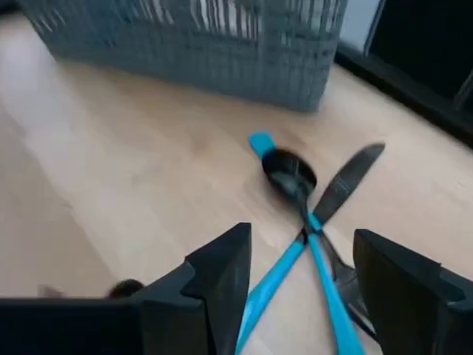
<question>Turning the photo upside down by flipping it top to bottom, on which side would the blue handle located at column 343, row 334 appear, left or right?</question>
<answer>right</answer>
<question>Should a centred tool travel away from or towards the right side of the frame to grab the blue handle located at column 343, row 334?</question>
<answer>towards</answer>
